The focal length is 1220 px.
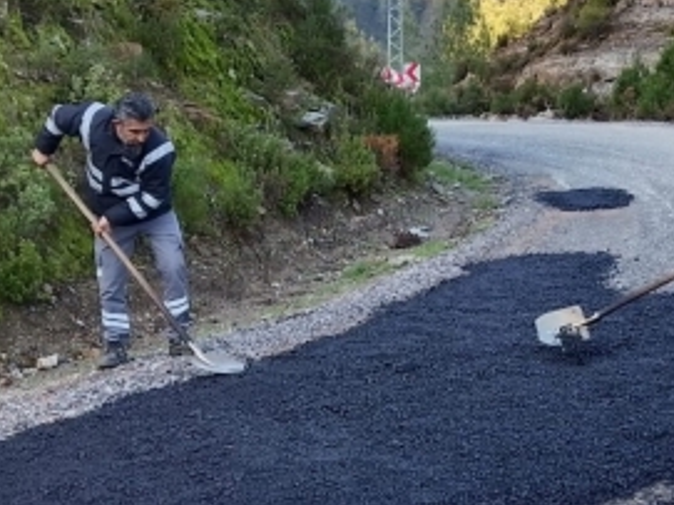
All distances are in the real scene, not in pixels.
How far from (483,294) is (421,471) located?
3484 millimetres

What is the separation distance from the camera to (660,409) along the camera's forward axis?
213 inches

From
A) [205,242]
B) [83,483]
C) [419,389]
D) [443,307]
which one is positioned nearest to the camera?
[83,483]

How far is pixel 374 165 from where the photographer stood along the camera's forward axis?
12.8 m

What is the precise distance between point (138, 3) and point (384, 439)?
26.5ft

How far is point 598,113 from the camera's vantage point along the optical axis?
88.7 ft

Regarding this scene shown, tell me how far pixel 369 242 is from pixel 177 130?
2.10 metres

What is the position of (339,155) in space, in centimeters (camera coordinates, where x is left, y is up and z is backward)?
(-4, 100, -1277)

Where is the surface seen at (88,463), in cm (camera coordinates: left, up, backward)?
(102, -88, -523)

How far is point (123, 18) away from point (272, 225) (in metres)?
2.64

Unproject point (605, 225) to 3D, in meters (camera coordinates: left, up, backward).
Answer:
(-2.43, 0.25, -10.90)

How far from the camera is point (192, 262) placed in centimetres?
990

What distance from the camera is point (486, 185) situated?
48.8 ft

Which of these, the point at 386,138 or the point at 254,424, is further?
the point at 386,138

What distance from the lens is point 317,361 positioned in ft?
22.0

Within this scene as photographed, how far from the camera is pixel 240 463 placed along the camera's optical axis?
5059 millimetres

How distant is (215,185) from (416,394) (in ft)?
16.3

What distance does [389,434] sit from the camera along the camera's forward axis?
211 inches

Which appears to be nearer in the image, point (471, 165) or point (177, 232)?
point (177, 232)

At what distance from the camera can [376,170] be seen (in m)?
12.8

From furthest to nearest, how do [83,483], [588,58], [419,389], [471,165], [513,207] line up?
[588,58]
[471,165]
[513,207]
[419,389]
[83,483]

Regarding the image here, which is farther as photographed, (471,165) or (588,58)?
(588,58)

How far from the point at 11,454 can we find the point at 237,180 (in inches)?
217
